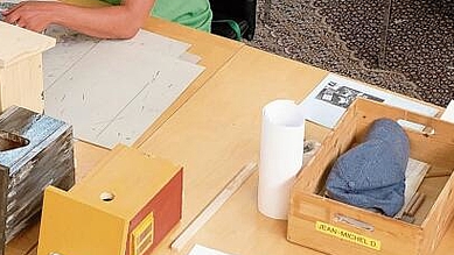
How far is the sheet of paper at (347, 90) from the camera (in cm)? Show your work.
Endpoints: (320, 80), (435, 116)
Real span ≈ 26.5 cm
Apparent span = sqrt((435 - 320)^2 + (116 - 80)^2) = 121 px
Focal length ≈ 1180 px
Depth = focal length * real span / apparent span = 1180 * 26.5 / 121 = 258.4 cm
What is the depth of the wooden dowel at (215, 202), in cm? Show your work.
Endpoints: (255, 161), (173, 250)
Real span ≈ 23.6 cm
Apparent span = sqrt((255 - 173)^2 + (250 - 161)^2) = 121 px
Depth = focal length * real span / apparent span = 1180 * 23.6 / 121 = 230.1 cm
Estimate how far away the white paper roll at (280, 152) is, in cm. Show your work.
Endpoints: (285, 99), (276, 220)
Real span ≈ 22.9 cm
Apparent span = sqrt((285 - 276)^2 + (220 - 99)^2) = 121 px
Depth = focal length * real span / apparent span = 1180 * 22.9 / 121 = 223.3 cm
